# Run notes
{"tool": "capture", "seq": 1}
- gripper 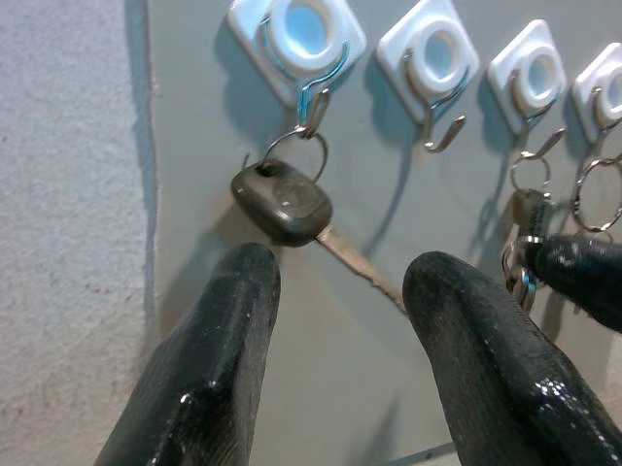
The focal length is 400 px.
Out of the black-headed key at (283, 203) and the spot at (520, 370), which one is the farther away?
black-headed key at (283, 203)
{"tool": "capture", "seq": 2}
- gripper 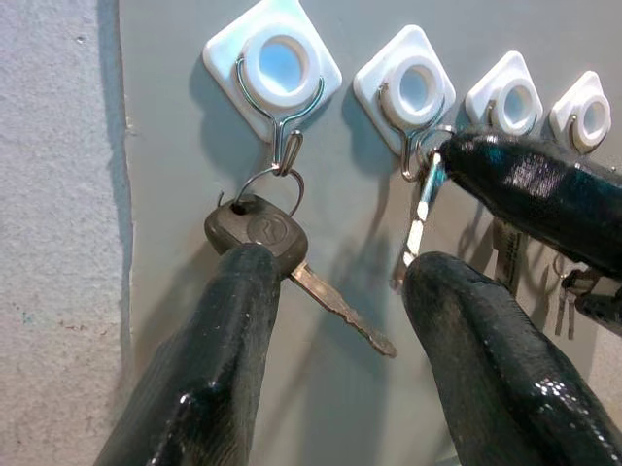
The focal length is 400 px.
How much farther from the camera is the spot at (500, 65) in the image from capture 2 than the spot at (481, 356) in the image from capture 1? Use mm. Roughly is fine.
123
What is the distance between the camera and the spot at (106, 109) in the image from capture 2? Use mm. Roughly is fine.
127
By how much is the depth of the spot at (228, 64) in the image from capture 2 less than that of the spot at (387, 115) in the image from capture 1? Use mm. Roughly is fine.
33
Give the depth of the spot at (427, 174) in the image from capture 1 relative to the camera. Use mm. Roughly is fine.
182
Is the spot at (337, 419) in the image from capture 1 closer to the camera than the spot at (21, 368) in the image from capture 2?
No.
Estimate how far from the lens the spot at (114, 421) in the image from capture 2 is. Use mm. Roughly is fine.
147
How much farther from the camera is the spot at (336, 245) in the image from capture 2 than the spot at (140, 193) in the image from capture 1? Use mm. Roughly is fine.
35
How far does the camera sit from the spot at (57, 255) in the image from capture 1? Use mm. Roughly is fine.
129
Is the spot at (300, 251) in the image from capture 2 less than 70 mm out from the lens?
No.
